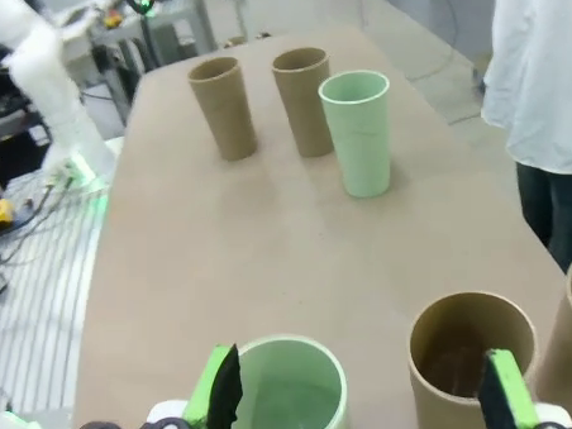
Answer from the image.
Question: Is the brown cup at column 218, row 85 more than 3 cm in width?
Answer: yes

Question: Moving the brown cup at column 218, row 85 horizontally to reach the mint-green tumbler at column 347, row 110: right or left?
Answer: right

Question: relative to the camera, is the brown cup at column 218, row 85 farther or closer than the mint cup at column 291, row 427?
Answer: farther

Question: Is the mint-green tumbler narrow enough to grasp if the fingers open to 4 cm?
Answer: no

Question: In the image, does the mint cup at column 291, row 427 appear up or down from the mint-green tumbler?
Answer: down

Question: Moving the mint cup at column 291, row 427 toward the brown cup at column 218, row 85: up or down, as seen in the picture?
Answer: up

